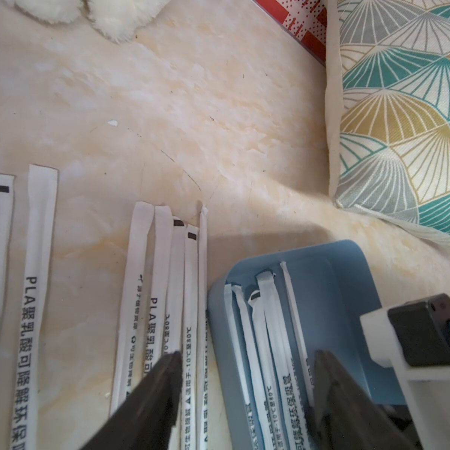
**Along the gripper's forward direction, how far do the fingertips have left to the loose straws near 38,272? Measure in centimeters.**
The loose straws near 38,272 is 5.8cm ahead.

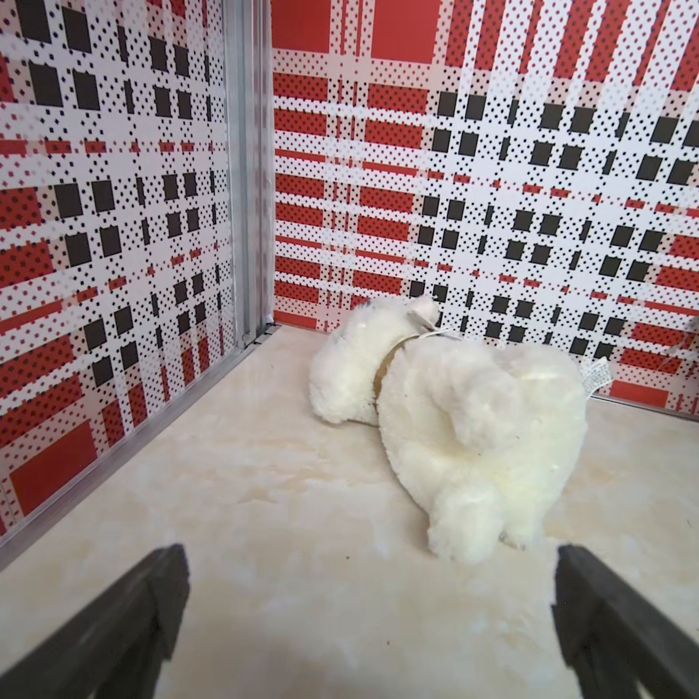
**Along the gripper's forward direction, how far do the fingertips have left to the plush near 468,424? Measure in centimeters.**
The plush near 468,424 is 11.8cm ahead.

